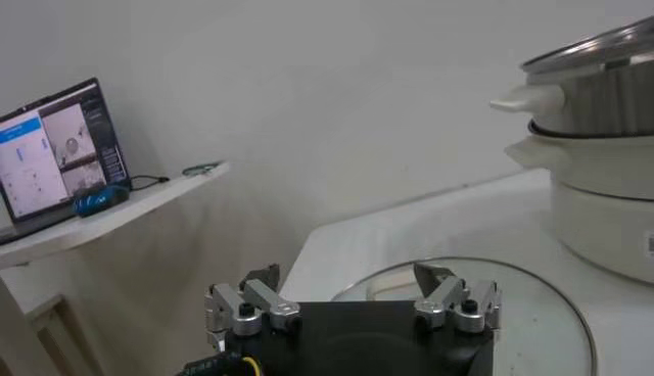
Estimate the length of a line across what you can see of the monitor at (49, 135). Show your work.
Physical size ≈ 24.1 cm
Edge pixels: (38, 100), (70, 200)
Apparent size = √((70 - 38)² + (200 - 100)²) = 105 px
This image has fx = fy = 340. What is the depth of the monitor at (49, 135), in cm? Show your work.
Depth = focal length · physical size / apparent size = 340 · 24.1 / 105 = 78.0 cm
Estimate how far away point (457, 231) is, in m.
0.528
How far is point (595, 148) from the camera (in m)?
0.295
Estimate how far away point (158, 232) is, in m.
0.882
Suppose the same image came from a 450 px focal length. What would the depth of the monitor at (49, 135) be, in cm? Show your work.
Depth = focal length · physical size / apparent size = 450 · 24.1 / 105 = 103.3 cm
